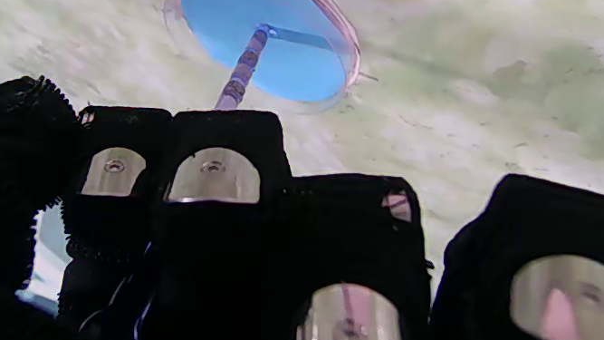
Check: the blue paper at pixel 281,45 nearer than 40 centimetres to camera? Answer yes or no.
yes
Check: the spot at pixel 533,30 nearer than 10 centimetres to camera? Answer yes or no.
no
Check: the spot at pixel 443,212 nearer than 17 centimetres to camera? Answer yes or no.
no
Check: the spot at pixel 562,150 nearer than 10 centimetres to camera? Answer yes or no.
no
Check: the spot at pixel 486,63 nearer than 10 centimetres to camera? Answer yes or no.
no
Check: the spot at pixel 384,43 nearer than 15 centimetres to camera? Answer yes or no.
no
